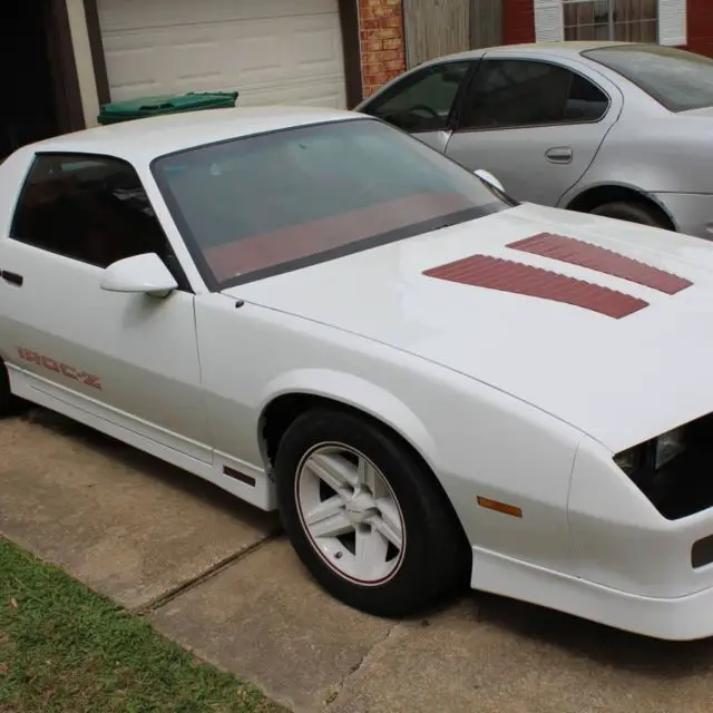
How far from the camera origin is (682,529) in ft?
8.54

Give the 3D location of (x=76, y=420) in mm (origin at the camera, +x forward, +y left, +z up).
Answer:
(4844, 1328, -304)

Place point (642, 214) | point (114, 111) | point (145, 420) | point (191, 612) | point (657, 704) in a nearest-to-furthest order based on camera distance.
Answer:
1. point (657, 704)
2. point (191, 612)
3. point (145, 420)
4. point (642, 214)
5. point (114, 111)

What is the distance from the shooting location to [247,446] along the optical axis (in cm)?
358

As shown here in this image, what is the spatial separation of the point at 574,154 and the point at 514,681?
4.06 m

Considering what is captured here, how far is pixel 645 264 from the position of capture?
3.64 metres

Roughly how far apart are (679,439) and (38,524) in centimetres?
258

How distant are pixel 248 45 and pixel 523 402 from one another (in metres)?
8.28

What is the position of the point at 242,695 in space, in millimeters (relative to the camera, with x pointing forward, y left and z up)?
(2980, 333, -989)

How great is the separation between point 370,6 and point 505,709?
31.5 ft

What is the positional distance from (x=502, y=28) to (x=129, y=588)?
1059cm

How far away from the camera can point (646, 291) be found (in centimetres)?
336

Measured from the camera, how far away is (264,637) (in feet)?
10.8

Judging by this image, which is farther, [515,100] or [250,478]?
[515,100]

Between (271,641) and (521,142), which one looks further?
(521,142)

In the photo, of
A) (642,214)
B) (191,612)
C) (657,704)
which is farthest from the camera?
(642,214)

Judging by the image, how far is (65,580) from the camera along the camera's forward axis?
3658 millimetres

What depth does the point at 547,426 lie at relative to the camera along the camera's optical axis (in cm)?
269

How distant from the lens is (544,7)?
40.6 ft

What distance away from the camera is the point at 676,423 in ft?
8.82

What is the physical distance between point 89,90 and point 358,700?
23.5 ft

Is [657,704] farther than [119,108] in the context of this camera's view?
No

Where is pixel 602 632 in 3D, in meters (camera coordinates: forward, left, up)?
(3.13, -0.75, -0.84)
